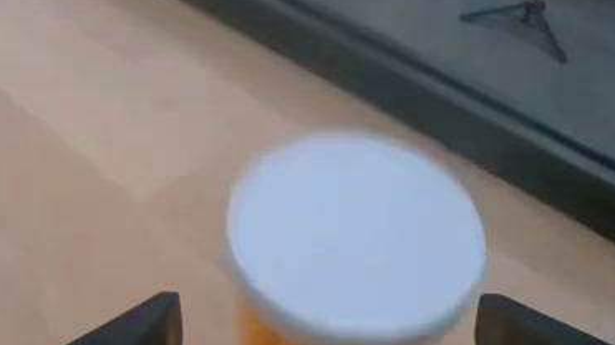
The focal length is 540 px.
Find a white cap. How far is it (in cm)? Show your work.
Pixel: (357, 233)
Edges: (229, 242), (483, 242)
Span in the image = 483 - 229 = 254 px
Physical span ≈ 4.2 cm
Depth = focal length · physical span / span in the image = 540 · 4.2 / 254 = 8.9 cm
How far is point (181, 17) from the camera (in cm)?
25.1
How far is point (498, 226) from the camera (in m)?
0.18
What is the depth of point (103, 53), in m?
0.23
